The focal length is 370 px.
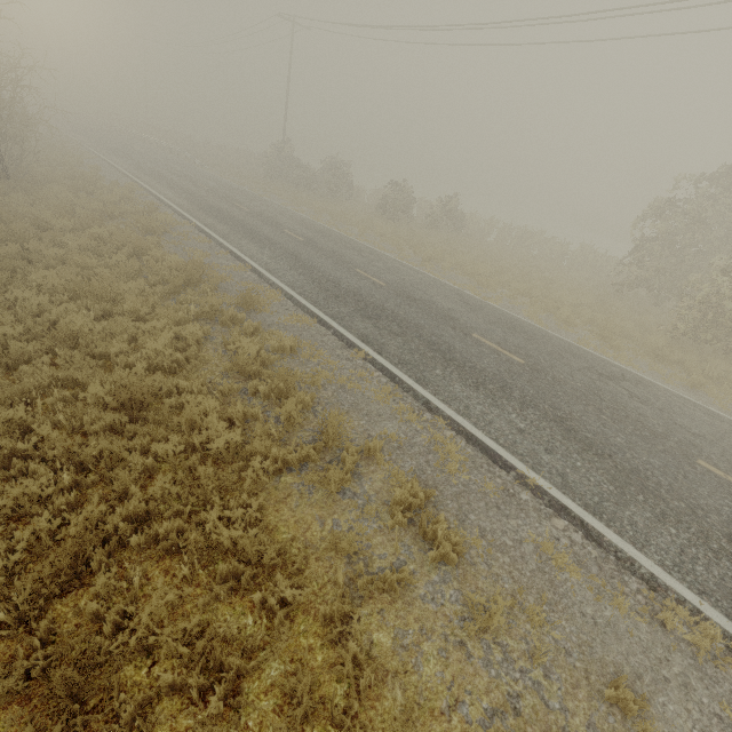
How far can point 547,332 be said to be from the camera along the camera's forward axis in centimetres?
1276

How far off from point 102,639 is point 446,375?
7.35 m

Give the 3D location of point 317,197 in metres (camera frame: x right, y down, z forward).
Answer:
(-4.01, -13.92, 30.20)

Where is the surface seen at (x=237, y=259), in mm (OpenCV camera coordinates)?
(-4881, -4056, 13883)

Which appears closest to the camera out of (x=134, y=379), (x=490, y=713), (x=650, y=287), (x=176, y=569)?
(x=490, y=713)

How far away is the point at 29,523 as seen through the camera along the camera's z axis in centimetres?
462

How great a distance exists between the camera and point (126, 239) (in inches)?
530

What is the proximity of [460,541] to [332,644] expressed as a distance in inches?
81.4

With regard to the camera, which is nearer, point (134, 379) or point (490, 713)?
point (490, 713)

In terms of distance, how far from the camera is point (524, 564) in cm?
514

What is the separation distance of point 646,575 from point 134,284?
1247 centimetres

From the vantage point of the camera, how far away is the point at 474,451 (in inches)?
274

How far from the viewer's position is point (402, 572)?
15.3 ft

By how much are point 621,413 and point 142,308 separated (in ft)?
38.5

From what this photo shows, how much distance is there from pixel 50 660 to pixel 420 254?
19547 millimetres

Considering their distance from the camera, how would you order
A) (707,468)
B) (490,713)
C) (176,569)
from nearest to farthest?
1. (490,713)
2. (176,569)
3. (707,468)

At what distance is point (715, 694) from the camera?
4164mm

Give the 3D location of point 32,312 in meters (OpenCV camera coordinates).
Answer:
(-7.48, -1.19, 8.21)

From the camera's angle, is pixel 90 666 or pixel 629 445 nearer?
pixel 90 666

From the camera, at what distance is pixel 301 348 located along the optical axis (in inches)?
359

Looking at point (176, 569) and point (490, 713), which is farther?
point (176, 569)

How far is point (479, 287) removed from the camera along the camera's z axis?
16.7 m

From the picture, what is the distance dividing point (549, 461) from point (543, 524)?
4.60 ft
